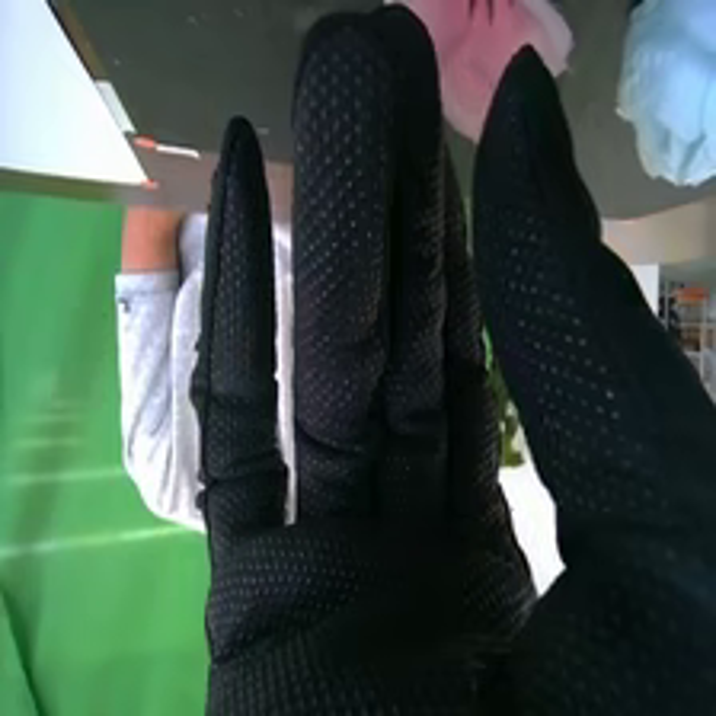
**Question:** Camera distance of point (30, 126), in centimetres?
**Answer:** 19.6 cm

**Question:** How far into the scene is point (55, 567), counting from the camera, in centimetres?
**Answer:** 106.9 cm

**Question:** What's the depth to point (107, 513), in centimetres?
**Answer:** 107.6 cm

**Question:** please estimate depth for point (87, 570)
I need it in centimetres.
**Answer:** 108.9 cm

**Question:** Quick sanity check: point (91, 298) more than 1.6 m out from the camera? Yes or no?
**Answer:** no

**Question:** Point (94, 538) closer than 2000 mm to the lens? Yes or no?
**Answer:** yes

